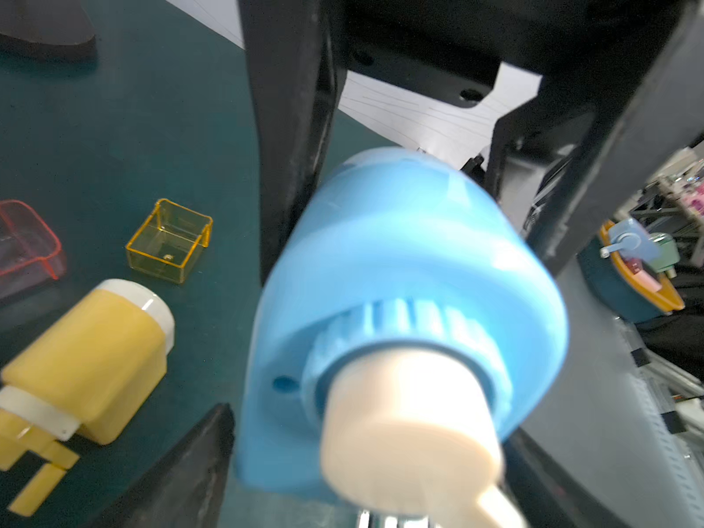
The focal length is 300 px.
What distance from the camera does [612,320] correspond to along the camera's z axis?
0.615 metres

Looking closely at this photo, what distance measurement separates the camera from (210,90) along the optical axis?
0.444m

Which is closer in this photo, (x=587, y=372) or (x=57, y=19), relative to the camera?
(x=57, y=19)

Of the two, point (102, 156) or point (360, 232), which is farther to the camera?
point (102, 156)

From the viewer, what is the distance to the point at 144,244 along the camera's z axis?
10.64 inches

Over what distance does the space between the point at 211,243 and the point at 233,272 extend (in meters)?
0.037

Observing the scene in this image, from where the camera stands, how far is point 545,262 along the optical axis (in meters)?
0.075

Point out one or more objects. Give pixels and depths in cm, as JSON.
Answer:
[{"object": "light blue plastic pencil sharpener", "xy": [397, 273], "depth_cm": 4.8}]

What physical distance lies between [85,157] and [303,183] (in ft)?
1.113

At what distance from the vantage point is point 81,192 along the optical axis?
0.892 ft

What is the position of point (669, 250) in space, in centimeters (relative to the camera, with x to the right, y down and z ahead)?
(66.6, -2.7, 60.6)

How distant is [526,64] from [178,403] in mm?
266

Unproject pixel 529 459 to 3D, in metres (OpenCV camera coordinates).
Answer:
(0.043, 0.044, 0.071)

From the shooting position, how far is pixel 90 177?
0.933ft

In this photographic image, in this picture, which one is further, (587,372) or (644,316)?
(644,316)

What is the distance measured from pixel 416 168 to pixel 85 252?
11.67 inches

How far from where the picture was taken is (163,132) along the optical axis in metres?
0.356

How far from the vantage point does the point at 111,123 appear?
1.077 ft
